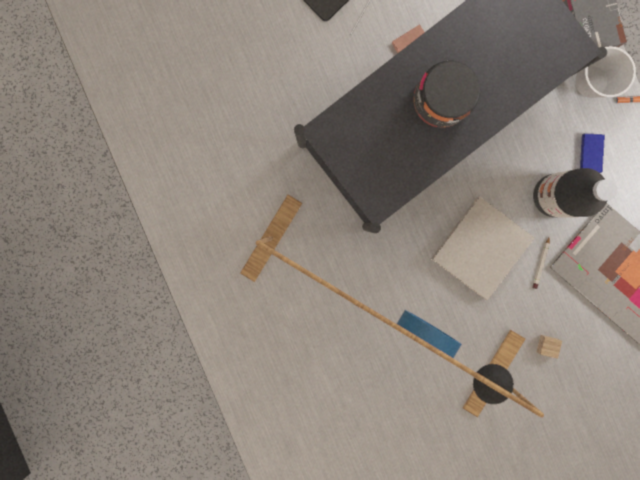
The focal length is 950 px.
What is the depth value of the block @ (x=549, y=346)? I need it in m.
Answer:
1.63 m
Can you tell how far the pencil @ (x=541, y=263) is from the camera? I need it in m.
Answer:
1.65 m
How far is the surface at (x=629, y=33) from where the picture was taken? I need it in m.
Answer:
2.46 m
How far do you reckon the surface at (x=104, y=38) is from the block @ (x=549, y=346)? I need it in m.
Answer:
0.93 m
